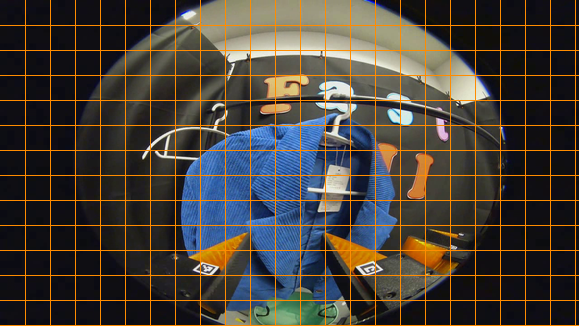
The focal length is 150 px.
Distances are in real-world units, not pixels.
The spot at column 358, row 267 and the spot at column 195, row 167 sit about 20.9 centimeters from each other.
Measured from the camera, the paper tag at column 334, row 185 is 24.2 centimeters away.
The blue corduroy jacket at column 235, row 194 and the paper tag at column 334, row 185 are 16.4 centimeters apart.
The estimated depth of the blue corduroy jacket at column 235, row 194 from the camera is 17.6 centimeters.
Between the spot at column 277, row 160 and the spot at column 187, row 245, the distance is 20.0 centimeters.
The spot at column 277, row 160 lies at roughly 17.9 centimeters from the camera.
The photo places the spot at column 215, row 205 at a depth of 16.2 centimeters.
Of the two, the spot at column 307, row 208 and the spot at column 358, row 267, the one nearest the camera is the spot at column 358, row 267.
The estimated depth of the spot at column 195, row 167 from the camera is 16.0 centimeters.
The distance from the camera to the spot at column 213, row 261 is 7.7 centimeters.
